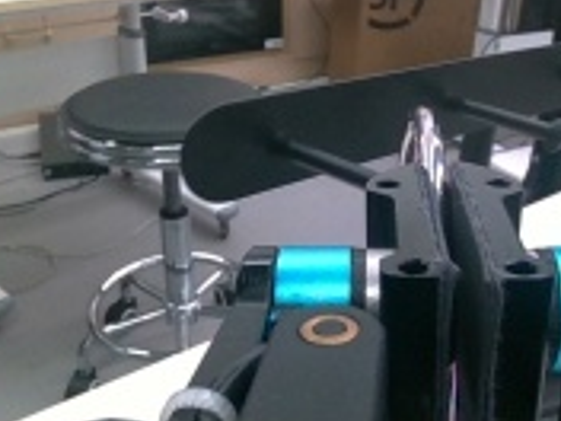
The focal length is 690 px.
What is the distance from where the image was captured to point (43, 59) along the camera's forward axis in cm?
172.5

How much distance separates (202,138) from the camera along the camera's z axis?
0.17 m

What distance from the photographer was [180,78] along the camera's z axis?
1.23 metres

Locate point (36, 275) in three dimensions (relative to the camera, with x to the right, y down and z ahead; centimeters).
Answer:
(-53.4, 14.7, 162.7)

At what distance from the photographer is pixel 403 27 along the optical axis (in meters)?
2.44

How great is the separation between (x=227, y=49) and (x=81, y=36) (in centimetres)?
97.3

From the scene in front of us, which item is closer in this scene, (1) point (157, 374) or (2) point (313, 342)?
(2) point (313, 342)

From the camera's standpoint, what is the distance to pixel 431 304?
82 millimetres

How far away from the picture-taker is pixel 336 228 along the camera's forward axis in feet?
5.97

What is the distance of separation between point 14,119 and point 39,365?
48.75 inches

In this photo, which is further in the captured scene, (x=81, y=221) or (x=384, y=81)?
(x=81, y=221)

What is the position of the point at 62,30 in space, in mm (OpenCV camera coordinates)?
(-515, -432, 1754)

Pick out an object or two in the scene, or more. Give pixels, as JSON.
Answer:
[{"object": "metal key ring", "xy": [425, 148]}]

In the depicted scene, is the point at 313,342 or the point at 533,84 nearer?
the point at 313,342

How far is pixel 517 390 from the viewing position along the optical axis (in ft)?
0.27

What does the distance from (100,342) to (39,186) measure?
0.78 metres

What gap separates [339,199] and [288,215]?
0.18m

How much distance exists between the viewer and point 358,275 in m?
0.09
